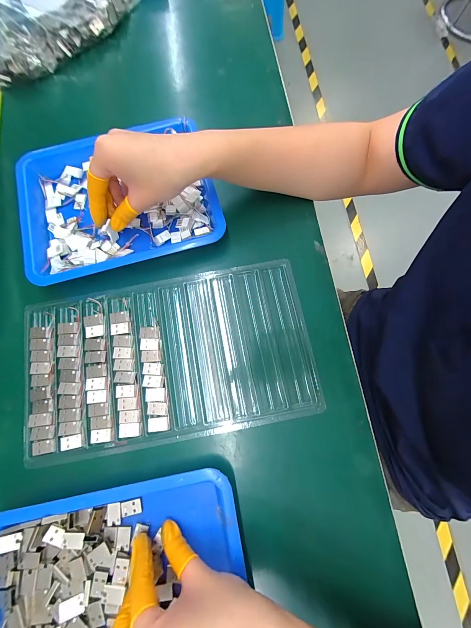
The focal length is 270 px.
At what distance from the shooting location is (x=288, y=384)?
27.0 centimetres

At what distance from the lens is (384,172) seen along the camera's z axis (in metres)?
0.295

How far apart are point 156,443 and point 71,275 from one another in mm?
192

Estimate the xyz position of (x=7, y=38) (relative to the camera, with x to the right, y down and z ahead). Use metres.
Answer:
(-0.298, -0.359, 0.346)

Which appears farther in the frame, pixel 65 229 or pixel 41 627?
pixel 65 229

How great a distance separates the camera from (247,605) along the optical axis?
170 millimetres

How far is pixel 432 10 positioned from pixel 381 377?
7.492 ft

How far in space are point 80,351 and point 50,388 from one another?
44 mm

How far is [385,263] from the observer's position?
108.9cm

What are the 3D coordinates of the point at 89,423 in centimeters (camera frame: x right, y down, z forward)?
(-14.3, 10.7, 25.8)

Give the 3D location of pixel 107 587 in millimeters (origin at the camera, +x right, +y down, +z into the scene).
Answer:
(-107, 227, 221)

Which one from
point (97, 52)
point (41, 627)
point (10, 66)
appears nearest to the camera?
point (41, 627)

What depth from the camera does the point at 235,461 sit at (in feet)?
0.842

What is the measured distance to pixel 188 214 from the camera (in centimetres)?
30.6

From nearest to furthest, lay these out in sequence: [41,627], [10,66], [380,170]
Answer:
[41,627], [380,170], [10,66]

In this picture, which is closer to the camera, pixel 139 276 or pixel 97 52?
pixel 139 276

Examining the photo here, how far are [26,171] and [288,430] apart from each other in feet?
1.355

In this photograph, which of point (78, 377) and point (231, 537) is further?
point (78, 377)

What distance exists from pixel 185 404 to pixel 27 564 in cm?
17.8

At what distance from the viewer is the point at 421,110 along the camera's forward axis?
0.761 ft

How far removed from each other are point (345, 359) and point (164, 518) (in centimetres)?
23.1

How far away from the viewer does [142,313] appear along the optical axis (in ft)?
0.936

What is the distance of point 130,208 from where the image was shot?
0.880 ft
